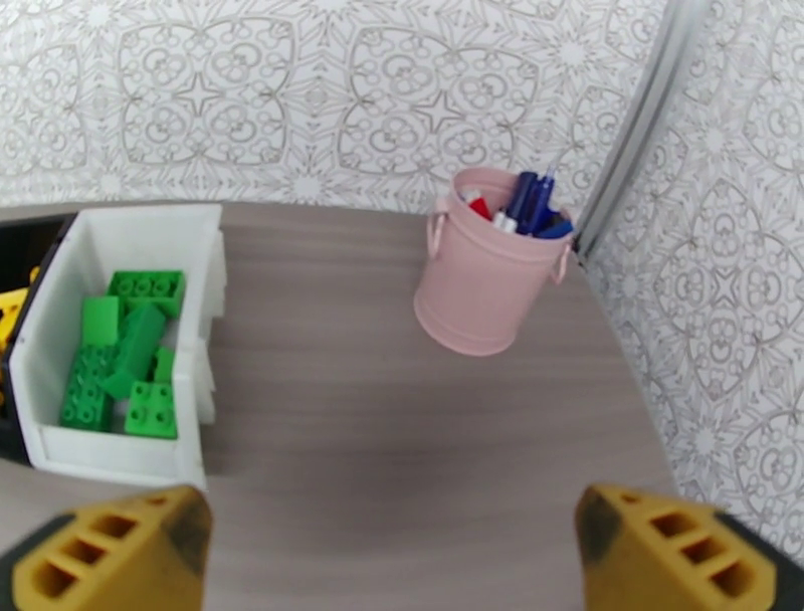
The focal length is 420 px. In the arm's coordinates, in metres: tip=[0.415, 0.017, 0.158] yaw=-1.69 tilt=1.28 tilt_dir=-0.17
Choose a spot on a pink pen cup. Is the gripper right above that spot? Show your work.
Pink pen cup: pixel (487, 276)
Spot straight below the gripper: (359, 587)
Offset right in the picture ≈ 0.070 m
Offset up in the picture ≈ 0.181 m
Picture right, in the arm's axes = (cos(yaw), sin(yaw)) = (cos(-1.69), sin(-1.69)) = (-0.119, -0.993)
Picture up, in the arm's axes = (-sin(yaw), cos(yaw)) = (0.993, -0.119)
Move = offset right × picture right + offset up × picture up = 0.070 × (-0.119, -0.993) + 0.181 × (0.993, -0.119) = (0.171, -0.091) m
Target = tip + move = (0.415, 0.017) + (0.171, -0.091) = (0.586, -0.074) m
Distance to move = √(0.171² + (-0.091)²) = 0.194 m
Lined up (within 0.02 m)? 0.194 ≥ 0.02, so no
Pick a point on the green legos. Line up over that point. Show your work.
Green legos: pixel (121, 362)
Spot straight below the gripper: (359, 587)
Offset right in the picture ≈ -0.156 m
Offset up in the picture ≈ 0.099 m
Picture right, in the arm's axes = (cos(yaw), sin(yaw)) = (cos(-1.69), sin(-1.69)) = (-0.119, -0.993)
Picture up, in the arm's axes = (-sin(yaw), cos(yaw)) = (0.993, -0.119)
Move = offset right × picture right + offset up × picture up = -0.156 × (-0.119, -0.993) + 0.099 × (0.993, -0.119) = (0.117, 0.143) m
Target = tip + move = (0.415, 0.017) + (0.117, 0.143) = (0.532, 0.160) m
Distance to move = √(0.117² + 0.143²) = 0.185 m
Lined up before moving (within 0.02 m)? 0.185 ≥ 0.02, so no
